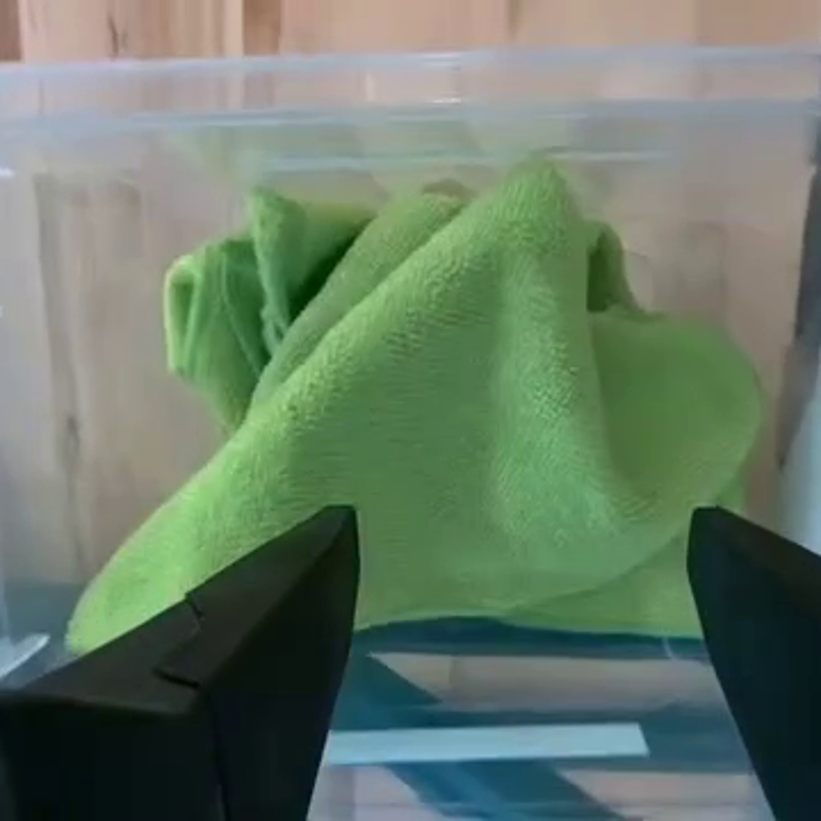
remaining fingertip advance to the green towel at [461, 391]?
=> About 8.4 cm along the axis.
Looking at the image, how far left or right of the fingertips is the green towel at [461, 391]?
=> My estimate is 1.1 cm to the left.
